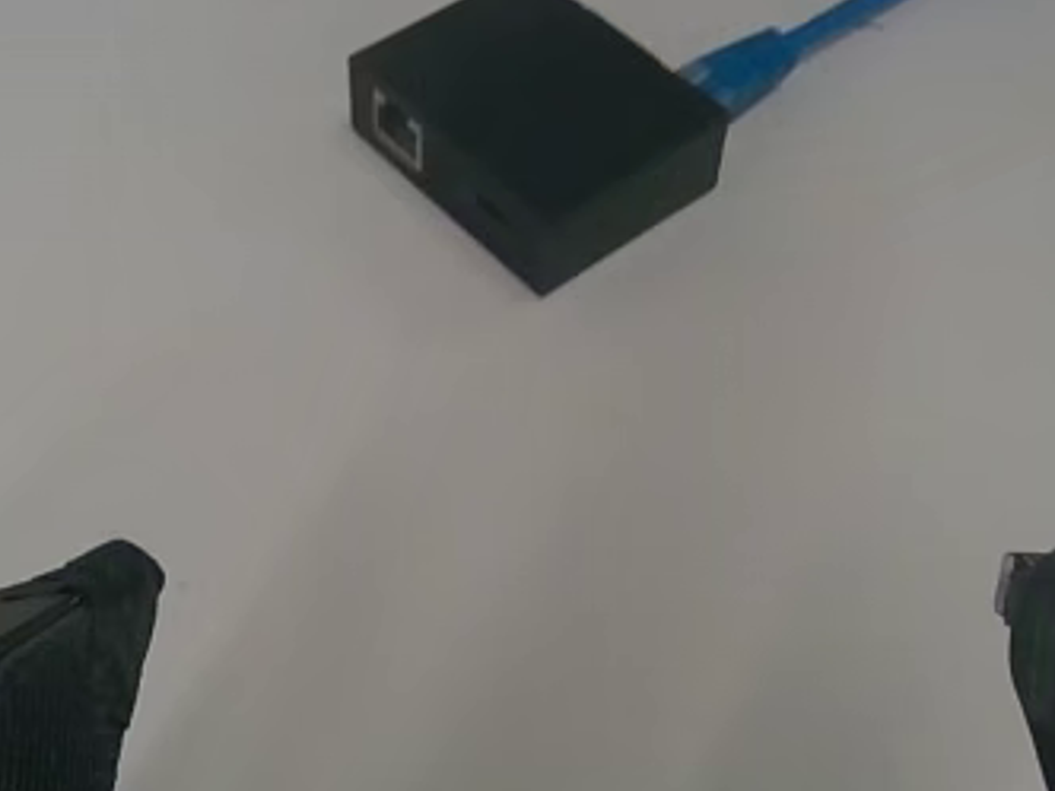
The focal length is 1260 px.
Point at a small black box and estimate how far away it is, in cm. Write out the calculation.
Position in the image: (529, 115)
Opposite edges: (424, 19), (654, 223)
Apparent size = sqrt((654 - 424)**2 + (223 - 19)**2) = 307 px
True size ~ 5.8 cm
Depth = focal length * true size / apparent size = 1260 * 5.8 / 307 = 23.8 cm
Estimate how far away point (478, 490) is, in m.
0.196
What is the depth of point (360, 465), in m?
0.198
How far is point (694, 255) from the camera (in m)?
0.224
